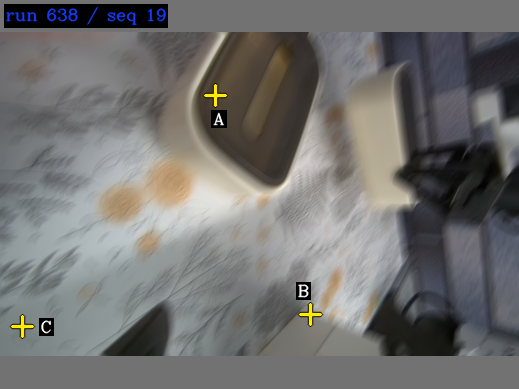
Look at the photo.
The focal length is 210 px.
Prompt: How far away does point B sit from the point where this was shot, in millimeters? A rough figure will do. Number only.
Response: 304

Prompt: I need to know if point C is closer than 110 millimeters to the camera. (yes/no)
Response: no

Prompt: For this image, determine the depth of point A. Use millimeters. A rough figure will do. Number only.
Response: 163

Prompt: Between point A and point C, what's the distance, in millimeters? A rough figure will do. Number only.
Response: 187

